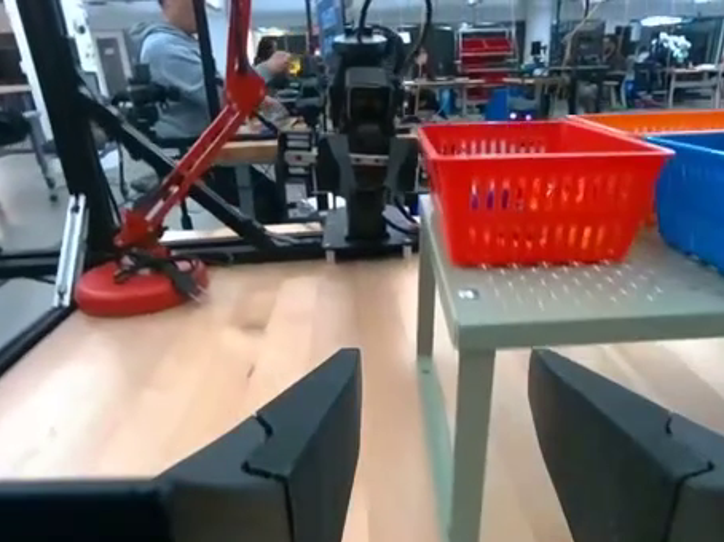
Operator: Hey, is the pale grey-green perforated metal stand at (x=614, y=295) within 8 cm of your fingertips right now? Answer yes or no.
Robot: no
